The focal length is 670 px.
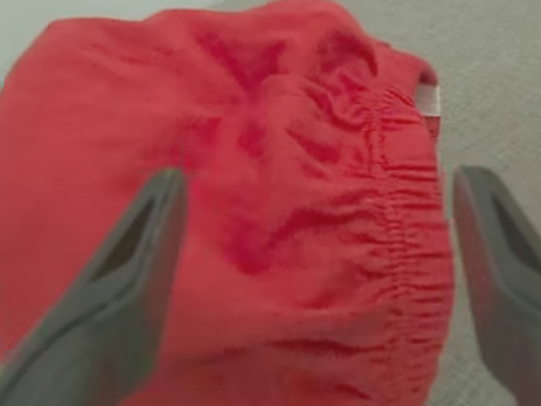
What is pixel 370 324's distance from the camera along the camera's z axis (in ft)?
0.478

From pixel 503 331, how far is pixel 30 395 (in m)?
0.055

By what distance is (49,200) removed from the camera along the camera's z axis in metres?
0.147

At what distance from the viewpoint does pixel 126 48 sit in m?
0.187

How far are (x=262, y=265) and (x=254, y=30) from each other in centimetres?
7.5

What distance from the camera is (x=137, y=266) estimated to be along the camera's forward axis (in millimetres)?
86

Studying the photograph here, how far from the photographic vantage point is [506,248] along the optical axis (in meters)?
0.088

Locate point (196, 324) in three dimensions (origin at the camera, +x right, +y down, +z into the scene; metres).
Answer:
(-0.014, 0.025, 0.137)

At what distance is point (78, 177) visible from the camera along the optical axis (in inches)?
5.93

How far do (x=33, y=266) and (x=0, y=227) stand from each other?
12mm

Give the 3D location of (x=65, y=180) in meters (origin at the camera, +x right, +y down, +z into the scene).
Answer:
(-0.045, -0.005, 0.150)

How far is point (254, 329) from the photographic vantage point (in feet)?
0.455

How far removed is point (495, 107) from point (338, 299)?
20.9 cm

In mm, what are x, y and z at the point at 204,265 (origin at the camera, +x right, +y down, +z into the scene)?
(-13, 13, 143)

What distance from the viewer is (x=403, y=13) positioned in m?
0.425

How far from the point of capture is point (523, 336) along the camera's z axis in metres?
0.077
